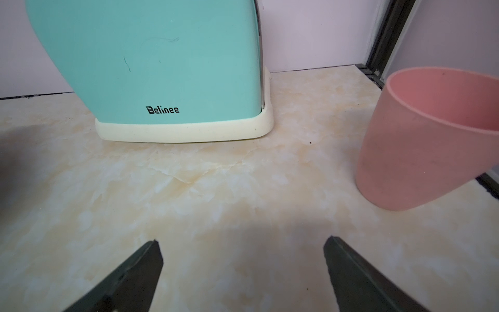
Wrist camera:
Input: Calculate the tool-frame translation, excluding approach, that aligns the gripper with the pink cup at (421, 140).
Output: 117 mm to the right, 41 mm up
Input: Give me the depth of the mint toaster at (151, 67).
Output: 196 mm
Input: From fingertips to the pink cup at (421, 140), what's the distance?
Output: 132 mm
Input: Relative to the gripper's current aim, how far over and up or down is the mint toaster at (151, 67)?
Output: 105 mm to the left, 78 mm up
